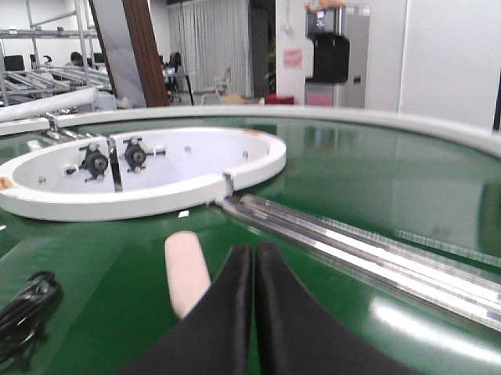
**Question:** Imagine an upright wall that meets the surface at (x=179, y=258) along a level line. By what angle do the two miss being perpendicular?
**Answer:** 12 degrees.

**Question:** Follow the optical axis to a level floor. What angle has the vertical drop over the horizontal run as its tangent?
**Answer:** 20 degrees.

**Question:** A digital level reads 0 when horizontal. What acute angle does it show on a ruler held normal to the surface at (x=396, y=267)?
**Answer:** 89 degrees.

